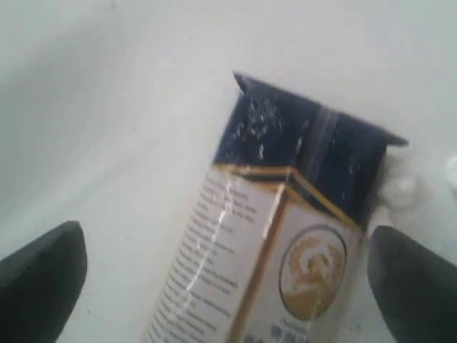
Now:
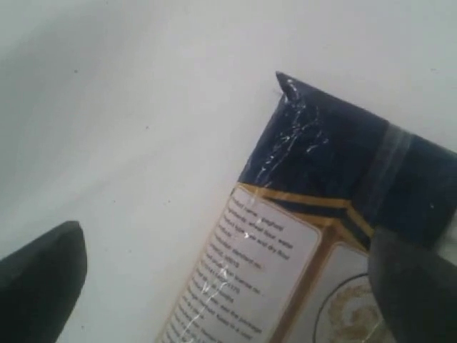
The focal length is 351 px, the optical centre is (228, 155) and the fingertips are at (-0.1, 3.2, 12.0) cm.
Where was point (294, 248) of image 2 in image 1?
[257, 211]
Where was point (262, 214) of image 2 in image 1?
[230, 187]
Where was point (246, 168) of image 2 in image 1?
[216, 152]
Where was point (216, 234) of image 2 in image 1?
[196, 210]
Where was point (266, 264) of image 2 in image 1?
[237, 228]
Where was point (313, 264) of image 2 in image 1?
[273, 223]
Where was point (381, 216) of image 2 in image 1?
[321, 179]
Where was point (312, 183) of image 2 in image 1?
[267, 157]
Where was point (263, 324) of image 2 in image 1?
[238, 278]
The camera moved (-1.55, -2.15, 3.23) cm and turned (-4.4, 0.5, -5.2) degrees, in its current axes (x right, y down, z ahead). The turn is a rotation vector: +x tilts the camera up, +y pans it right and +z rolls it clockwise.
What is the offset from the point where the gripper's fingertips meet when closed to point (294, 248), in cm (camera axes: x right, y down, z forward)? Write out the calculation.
In image 1: (257, 211)
Lens distortion: small
Without the rotation = (257, 211) rotated by (4.4, -0.5, 5.2) degrees = (250, 186)
Parallax in y = 186 - 248 = -62 px
Pixels from centre = 186 - 155 = 31 px
Depth = (focal length × move down - pixels from centre × move ahead) / parallax = (351 × (-2.15) - 31 × 3.23) / (-62) = (-754.65 - 100.13) / (-62) = -854.78 / (-62) = 13.8 cm
Right of the camera = (x - centre x) × depth / focal length = (294 - 228) × 13.8 / 351 = 2.6 cm
Down from the camera = (y - centre y) × depth / focal length = (248 - 155) × 13.8 / 351 = 3.7 cm
From the fingertips = (right, down, depth) - fingertips = (2.6, 3.7, 13.8) - (-0.1, 3.2, 12.0) = (2.7, 0.5, 1.8) cm
Between the fingers? maybe
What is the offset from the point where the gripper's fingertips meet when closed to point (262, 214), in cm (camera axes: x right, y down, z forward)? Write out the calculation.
In image 1: (230, 187)
Lens distortion: small
Without the rotation = (230, 187) rotated by (4.4, -0.5, 5.2) degrees = (225, 160)
Parallax in y = 160 - 214 = -54 px
Pixels from centre = 160 - 155 = 5 px
Depth = (focal length × move down - pixels from centre × move ahead) / parallax = (351 × (-2.15) - 5 × 3.23) / (-54) = (-754.65 - 16.15) / (-54) = -770.8 / (-54) = 14.3 cm
Right of the camera = (x - centre x) × depth / focal length = (262 - 228) × 14.3 / 351 = 1.4 cm
Down from the camera = (y - centre y) × depth / focal length = (214 - 155) × 14.3 / 351 = 2.4 cm
From the fingertips = (right, down, depth) - fingertips = (1.4, 2.4, 14.3) - (-0.1, 3.2, 12.0) = (1.5, -0.8, 2.3) cm
Between the fingers? no
